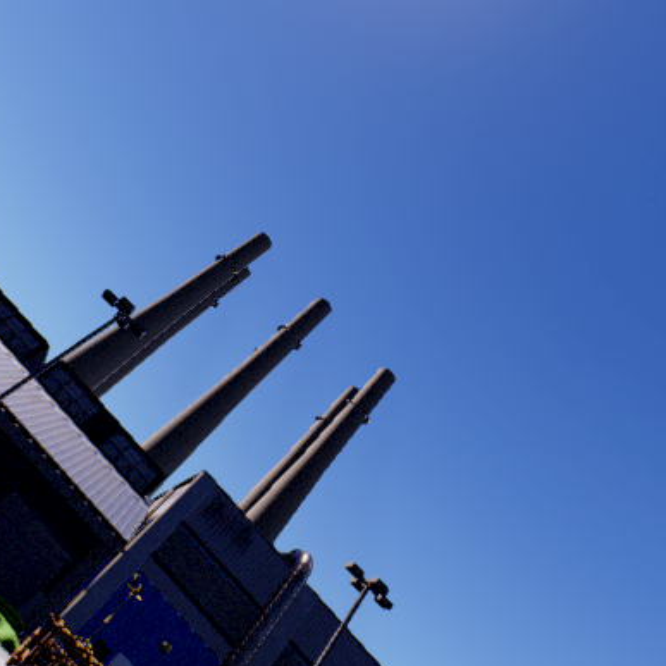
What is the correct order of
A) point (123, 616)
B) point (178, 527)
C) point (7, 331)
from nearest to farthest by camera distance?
point (123, 616) → point (178, 527) → point (7, 331)

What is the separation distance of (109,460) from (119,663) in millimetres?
14257

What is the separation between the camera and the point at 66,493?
35139 mm

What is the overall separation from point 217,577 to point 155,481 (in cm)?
1181

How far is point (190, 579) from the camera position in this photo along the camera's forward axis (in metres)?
29.9

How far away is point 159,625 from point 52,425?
40.1 feet

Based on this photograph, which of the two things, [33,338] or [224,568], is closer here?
[224,568]

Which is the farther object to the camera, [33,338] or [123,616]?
[33,338]

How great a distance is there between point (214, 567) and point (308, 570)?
190 inches

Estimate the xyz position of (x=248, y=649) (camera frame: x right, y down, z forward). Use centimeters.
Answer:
(-379, 1437, 2878)

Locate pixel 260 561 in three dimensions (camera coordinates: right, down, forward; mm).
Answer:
(-3633, 11528, 31385)

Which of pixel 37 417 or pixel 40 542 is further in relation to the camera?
pixel 40 542

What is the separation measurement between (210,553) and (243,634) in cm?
393

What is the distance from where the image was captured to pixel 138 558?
28.9 m

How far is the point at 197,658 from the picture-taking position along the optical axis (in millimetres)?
28942

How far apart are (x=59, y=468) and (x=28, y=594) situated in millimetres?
8448

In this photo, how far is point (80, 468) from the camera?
31.9 meters

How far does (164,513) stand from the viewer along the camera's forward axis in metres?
29.9

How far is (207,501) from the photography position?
102 ft

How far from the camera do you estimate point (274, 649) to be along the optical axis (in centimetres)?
3024

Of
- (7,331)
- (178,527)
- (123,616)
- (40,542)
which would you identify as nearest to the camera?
(123,616)

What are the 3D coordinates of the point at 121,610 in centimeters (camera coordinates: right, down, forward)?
(-955, 1224, 2821)

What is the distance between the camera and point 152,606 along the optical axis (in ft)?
94.4
